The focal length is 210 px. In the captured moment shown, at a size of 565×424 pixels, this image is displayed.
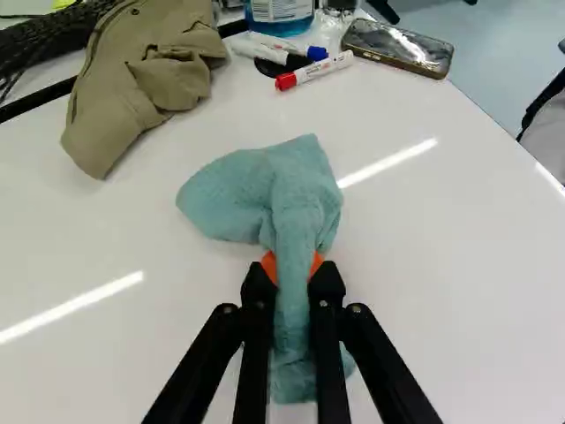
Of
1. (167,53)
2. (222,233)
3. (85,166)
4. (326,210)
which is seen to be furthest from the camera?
(167,53)

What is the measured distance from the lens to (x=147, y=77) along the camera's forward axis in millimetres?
249

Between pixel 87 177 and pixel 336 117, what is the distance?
1.030 feet

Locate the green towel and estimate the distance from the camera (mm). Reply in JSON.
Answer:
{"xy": [304, 193], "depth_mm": 146}

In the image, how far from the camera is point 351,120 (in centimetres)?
27.2

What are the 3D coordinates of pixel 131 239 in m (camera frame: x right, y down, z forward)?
(-0.166, 0.021, 0.216)

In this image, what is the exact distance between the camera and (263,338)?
105 millimetres

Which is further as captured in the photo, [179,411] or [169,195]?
[169,195]

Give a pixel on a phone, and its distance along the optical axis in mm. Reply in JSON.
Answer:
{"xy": [396, 46], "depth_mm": 310}

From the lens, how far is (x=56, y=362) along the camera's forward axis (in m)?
0.175

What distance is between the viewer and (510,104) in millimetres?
1346

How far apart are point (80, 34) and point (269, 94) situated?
1.054 feet

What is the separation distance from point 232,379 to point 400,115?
34.7 centimetres

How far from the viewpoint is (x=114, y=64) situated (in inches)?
10.58

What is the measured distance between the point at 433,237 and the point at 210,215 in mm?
221

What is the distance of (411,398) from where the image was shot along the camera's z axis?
8.0 centimetres

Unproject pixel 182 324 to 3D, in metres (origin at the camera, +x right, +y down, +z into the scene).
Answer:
(-0.097, 0.094, 0.187)

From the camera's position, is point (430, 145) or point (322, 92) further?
point (322, 92)

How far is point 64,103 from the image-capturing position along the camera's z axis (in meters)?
0.291
